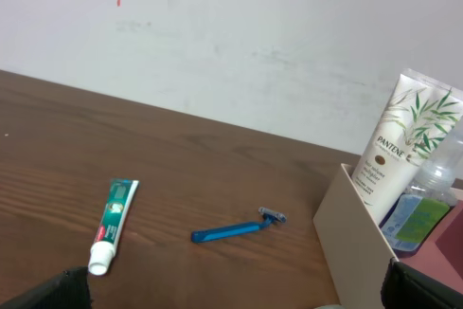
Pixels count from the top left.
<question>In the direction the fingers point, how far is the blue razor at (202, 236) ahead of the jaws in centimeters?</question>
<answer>19.5cm</answer>
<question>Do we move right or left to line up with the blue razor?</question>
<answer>left</answer>
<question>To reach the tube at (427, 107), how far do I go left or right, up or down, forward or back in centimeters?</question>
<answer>17.9cm right, 0.3cm up and 20.4cm forward</answer>
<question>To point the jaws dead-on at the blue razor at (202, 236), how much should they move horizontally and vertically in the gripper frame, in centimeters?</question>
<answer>3.0cm left and 13.5cm down</answer>
